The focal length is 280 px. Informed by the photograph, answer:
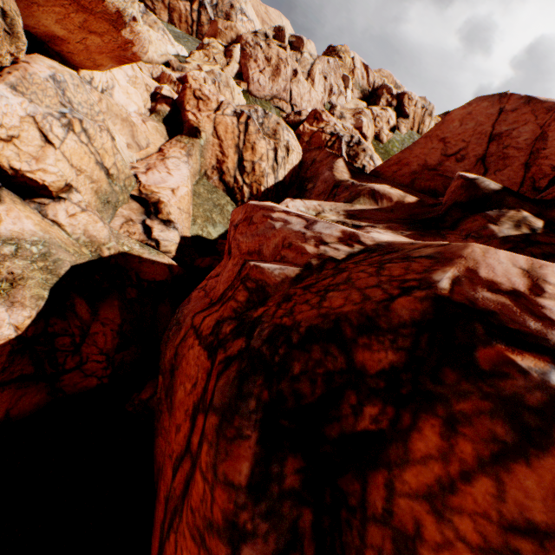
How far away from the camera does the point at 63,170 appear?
476 inches

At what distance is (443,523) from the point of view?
306 cm

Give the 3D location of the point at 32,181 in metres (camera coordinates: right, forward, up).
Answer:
(-9.97, 11.29, 3.90)

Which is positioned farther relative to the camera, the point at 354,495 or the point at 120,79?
the point at 120,79

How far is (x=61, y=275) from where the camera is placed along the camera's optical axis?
11250 mm

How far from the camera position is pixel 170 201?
17406 millimetres

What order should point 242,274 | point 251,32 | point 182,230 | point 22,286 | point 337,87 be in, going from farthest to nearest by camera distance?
point 337,87 → point 251,32 → point 182,230 → point 22,286 → point 242,274

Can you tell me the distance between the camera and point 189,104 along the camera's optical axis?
78.0ft

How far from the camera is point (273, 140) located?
25312 mm

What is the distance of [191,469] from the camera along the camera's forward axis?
5.86 m

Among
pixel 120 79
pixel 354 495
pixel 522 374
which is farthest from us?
pixel 120 79

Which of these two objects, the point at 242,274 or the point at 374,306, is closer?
the point at 374,306

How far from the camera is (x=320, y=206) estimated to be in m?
16.6

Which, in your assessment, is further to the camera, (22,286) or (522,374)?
(22,286)

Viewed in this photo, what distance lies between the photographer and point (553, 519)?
2498 mm

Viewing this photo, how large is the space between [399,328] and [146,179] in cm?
1832

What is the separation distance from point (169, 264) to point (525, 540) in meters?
15.6

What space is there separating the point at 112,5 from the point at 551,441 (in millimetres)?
19271

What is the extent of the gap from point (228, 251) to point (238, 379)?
7206mm

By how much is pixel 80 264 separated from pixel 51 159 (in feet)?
14.7

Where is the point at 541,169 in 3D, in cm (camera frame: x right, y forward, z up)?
(1756, 1845, 718)

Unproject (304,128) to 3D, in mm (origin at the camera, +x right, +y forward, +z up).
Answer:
(3153, 32031, 17167)

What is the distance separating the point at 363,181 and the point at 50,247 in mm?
20339
